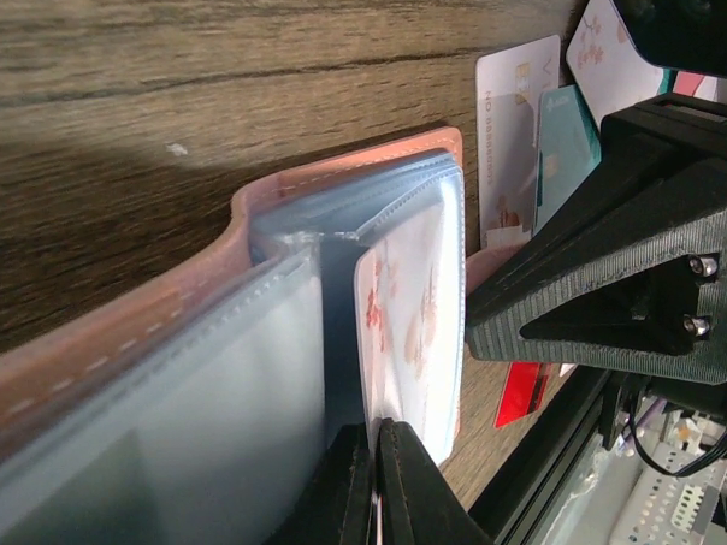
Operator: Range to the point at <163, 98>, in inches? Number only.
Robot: 2.7
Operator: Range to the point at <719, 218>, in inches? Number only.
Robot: 4.2
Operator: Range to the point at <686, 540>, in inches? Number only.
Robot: 20.8
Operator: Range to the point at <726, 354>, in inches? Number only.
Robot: 5.1
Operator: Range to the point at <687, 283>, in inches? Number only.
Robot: 4.8
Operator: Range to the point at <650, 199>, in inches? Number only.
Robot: 4.7
